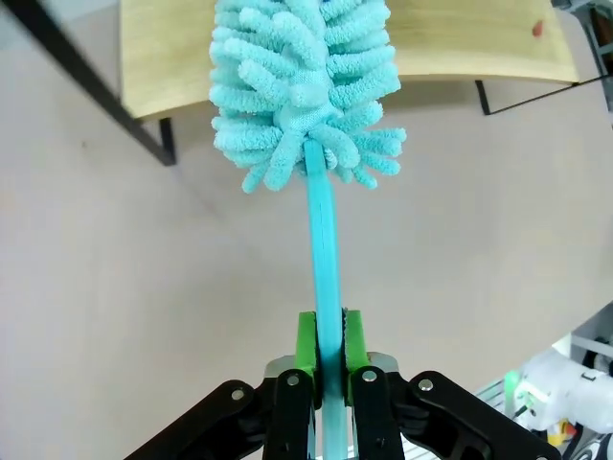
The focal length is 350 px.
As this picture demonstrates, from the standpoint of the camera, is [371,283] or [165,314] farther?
[371,283]

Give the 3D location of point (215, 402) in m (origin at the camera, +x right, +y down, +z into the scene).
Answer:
(-0.027, 0.050, 0.093)

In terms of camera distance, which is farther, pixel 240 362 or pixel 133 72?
pixel 240 362

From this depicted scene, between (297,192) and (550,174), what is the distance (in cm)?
40.3

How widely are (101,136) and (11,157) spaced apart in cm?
12.4

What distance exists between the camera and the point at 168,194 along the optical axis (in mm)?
332

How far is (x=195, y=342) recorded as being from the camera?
347mm

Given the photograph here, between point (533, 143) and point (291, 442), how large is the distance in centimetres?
53.0

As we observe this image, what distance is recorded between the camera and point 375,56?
115 mm

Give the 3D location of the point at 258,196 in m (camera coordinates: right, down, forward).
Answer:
(-0.051, -0.039, 0.353)

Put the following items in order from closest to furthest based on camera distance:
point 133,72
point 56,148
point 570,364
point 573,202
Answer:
point 133,72
point 56,148
point 573,202
point 570,364

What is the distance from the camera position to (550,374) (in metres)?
0.56

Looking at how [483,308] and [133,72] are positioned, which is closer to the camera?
[133,72]

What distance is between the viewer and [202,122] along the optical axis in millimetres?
335

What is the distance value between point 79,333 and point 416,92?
482mm

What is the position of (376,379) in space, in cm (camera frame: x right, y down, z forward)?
(2.1, 4.5, 10.0)

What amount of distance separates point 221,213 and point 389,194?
0.19 meters

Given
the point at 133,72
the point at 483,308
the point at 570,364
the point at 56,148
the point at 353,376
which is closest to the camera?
the point at 353,376

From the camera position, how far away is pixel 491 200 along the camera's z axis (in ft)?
1.38

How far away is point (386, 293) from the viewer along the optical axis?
15.40 inches

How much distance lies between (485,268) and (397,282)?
0.449ft

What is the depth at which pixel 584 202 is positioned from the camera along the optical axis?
0.47 m

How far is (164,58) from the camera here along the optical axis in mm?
174
